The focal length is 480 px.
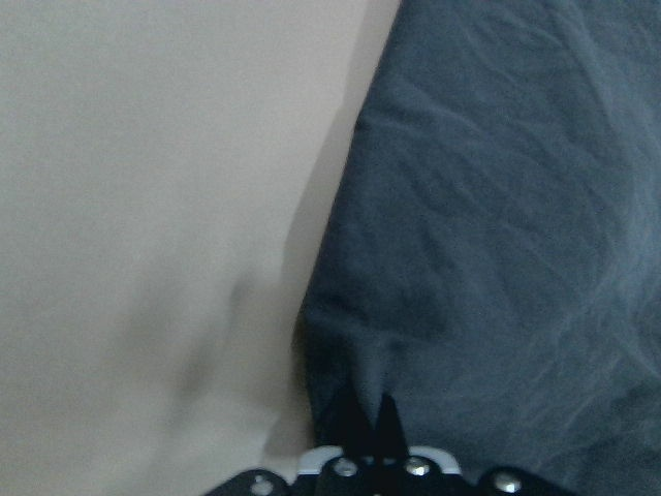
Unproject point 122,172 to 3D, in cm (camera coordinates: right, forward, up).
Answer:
(-6.1, 14.1, 2.3)

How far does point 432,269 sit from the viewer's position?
18.3cm

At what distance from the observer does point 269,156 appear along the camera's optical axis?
6.51 inches

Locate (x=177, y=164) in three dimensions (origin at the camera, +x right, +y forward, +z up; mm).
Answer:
(-48, 150, 27)

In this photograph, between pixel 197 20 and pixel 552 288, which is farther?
pixel 552 288

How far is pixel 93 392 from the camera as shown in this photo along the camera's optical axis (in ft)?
0.43

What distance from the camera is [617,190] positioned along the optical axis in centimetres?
23.8

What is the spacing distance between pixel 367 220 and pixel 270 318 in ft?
0.16

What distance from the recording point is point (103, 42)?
14.1 centimetres

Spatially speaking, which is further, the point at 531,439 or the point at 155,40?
the point at 531,439

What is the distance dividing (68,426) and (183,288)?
4.7cm

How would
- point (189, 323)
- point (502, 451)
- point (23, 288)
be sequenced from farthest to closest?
1. point (502, 451)
2. point (189, 323)
3. point (23, 288)

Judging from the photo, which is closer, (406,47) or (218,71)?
(218,71)

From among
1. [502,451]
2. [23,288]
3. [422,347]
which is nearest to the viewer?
[23,288]

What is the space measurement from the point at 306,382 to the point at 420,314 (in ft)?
0.16

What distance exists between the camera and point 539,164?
219mm

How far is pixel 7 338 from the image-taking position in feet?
0.41

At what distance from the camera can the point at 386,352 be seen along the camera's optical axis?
0.544ft

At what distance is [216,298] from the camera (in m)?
0.15

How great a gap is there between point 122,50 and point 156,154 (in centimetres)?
3.2

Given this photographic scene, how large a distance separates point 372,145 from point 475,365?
0.09m

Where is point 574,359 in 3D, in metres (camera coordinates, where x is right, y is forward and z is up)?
(0.114, 0.225, -0.051)

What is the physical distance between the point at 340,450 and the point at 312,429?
0.05 meters
